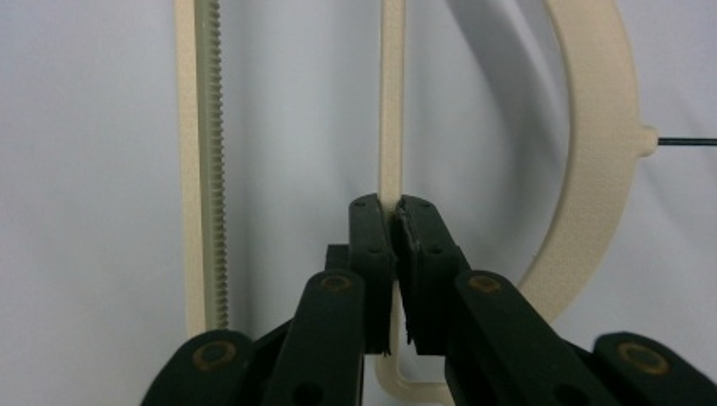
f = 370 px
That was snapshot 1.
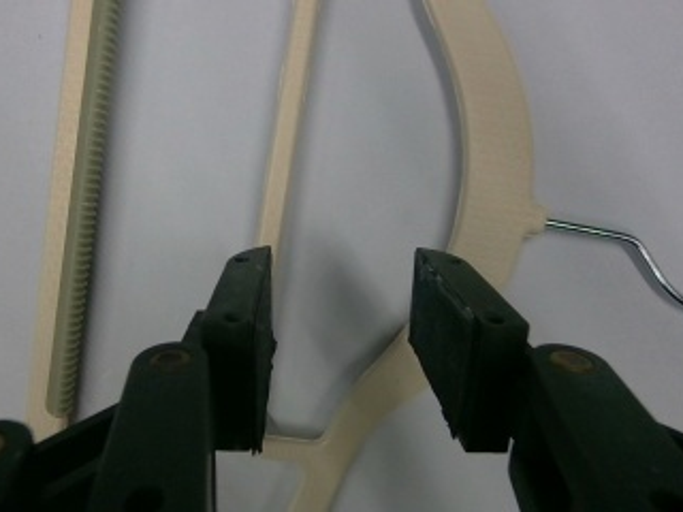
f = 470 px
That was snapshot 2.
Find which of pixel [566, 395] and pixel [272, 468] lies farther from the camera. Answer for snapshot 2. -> pixel [272, 468]
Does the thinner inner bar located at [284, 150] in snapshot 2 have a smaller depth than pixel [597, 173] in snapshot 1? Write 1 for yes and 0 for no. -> 0
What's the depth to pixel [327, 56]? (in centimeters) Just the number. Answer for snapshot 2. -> 12.7
